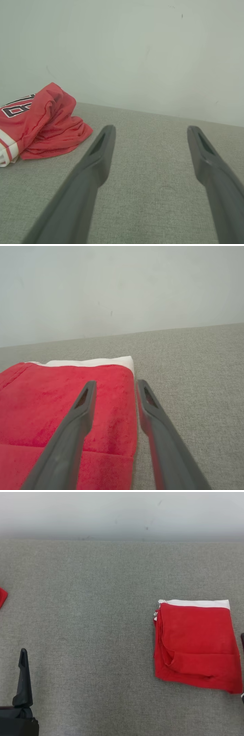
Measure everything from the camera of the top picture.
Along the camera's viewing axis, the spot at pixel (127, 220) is 7.9 in out.
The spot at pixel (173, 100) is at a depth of 24.4 in.
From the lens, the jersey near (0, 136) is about 10.4 in away.
